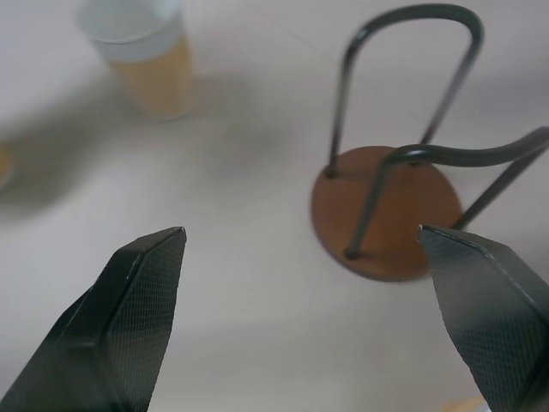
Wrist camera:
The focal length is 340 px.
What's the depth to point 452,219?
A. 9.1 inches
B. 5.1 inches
A. 9.1 inches

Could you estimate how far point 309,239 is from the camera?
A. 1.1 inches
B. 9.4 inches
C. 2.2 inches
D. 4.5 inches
B. 9.4 inches

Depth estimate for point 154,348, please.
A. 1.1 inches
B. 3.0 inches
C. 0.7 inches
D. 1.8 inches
B. 3.0 inches

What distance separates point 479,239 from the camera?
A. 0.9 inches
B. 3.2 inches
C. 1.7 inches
B. 3.2 inches

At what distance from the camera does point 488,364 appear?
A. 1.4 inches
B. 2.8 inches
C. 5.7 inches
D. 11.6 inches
B. 2.8 inches

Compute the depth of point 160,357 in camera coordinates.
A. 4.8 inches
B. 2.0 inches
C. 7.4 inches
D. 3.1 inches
D. 3.1 inches

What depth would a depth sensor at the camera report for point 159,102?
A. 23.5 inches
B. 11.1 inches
B. 11.1 inches

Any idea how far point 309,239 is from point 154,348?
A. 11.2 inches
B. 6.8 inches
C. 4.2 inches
B. 6.8 inches

